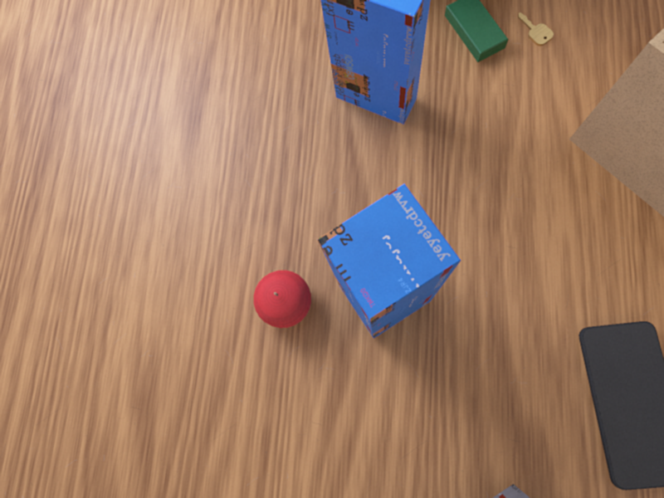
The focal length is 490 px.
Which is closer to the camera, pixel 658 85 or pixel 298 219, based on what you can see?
pixel 658 85

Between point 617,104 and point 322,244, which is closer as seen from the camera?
point 322,244

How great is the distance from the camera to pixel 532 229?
1.755 feet

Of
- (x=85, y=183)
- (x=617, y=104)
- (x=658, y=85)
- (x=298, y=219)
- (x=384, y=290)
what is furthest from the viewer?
(x=85, y=183)

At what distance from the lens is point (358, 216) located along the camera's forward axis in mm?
341

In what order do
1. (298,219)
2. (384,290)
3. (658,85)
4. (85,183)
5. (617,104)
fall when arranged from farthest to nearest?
(85,183) > (298,219) > (617,104) > (658,85) > (384,290)

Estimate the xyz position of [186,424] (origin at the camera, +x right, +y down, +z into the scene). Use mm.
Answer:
(-155, 186, 520)

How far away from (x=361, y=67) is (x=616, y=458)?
458 mm

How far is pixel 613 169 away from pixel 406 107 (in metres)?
0.235

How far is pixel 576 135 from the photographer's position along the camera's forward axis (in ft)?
1.775

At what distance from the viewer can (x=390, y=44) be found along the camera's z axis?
0.449 meters

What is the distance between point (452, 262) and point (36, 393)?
0.486 meters

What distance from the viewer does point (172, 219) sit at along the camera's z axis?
578 mm

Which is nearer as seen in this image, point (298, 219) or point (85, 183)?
point (298, 219)

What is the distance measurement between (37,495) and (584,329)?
0.595m

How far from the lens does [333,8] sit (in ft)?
1.446

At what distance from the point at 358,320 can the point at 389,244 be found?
0.211 m

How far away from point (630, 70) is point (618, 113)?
2.15 inches

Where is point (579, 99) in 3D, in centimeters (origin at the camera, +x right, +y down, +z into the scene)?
(28.6, -17.3, 56.6)

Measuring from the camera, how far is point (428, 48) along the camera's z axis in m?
0.600

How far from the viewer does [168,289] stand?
1.830 feet

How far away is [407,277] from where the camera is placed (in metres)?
0.328

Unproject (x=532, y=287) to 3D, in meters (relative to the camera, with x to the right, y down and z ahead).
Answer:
(0.213, 0.041, 0.520)
